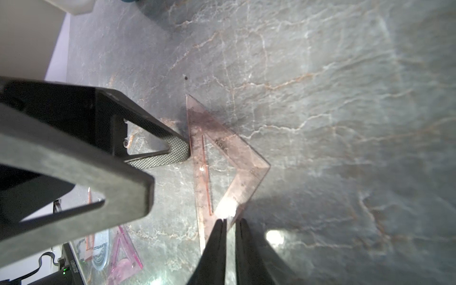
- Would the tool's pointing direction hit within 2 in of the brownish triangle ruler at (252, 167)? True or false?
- true
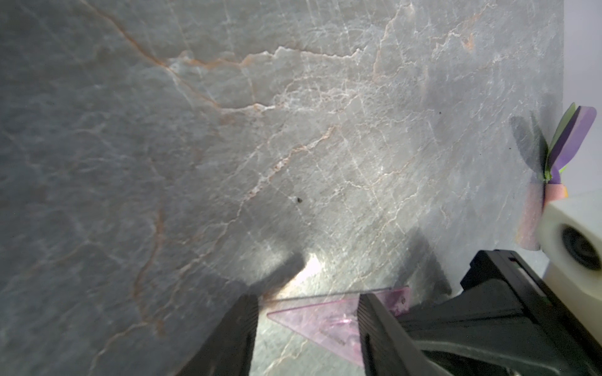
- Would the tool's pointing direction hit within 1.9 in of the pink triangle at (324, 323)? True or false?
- true
